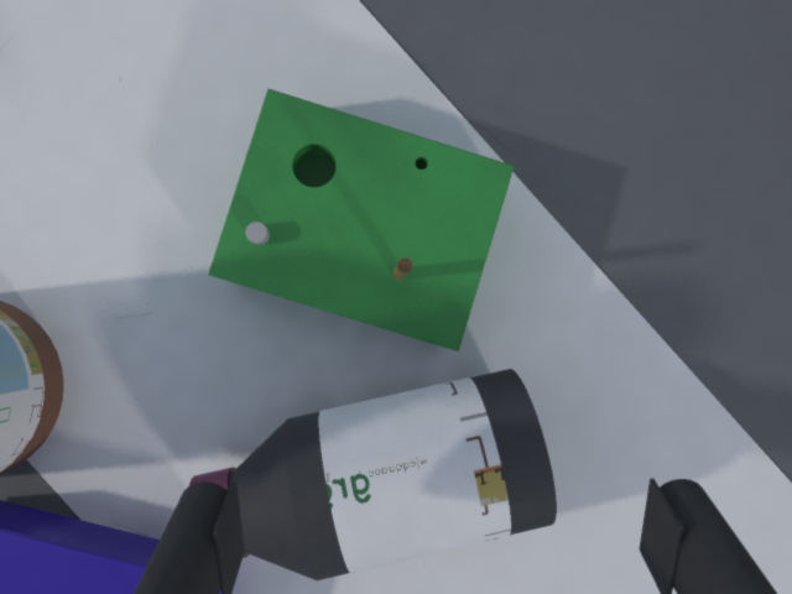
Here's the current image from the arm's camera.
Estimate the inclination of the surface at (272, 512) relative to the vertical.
approx. 58 degrees

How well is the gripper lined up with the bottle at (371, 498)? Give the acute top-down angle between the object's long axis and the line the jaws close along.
approx. 12 degrees

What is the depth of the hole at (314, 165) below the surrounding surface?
approx. 18 millimeters

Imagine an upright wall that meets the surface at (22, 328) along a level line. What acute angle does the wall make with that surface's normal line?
approx. 89 degrees

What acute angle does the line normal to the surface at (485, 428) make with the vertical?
approx. 30 degrees

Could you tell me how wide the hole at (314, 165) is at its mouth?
approx. 15 millimeters

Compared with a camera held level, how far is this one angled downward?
approx. 87 degrees

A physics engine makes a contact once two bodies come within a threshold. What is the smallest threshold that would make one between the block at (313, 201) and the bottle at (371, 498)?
approx. 10 millimeters

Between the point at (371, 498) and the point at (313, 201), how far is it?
approx. 100 millimeters

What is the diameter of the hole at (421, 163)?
approx. 5 millimeters

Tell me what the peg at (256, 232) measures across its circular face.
approx. 7 millimeters

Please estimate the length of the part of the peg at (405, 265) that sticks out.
approx. 36 millimeters

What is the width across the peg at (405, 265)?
approx. 4 millimeters

